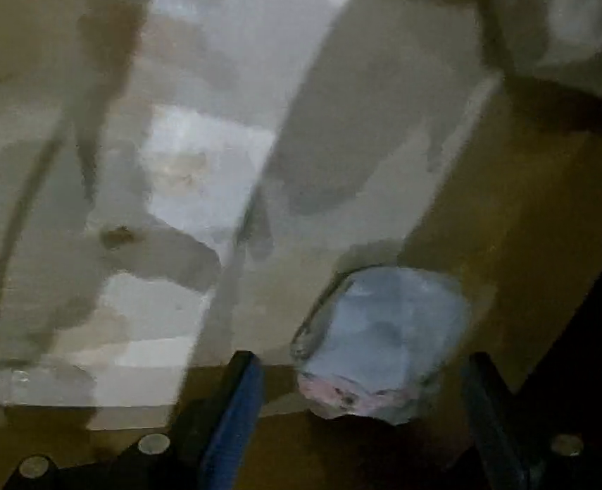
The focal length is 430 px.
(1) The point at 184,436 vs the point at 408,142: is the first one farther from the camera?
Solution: no
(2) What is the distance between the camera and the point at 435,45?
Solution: 131 millimeters
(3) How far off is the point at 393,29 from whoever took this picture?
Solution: 121 millimeters
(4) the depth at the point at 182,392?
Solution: 165 millimeters
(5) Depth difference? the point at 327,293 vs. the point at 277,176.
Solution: 43 millimeters
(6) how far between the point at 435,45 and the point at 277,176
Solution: 70 millimeters
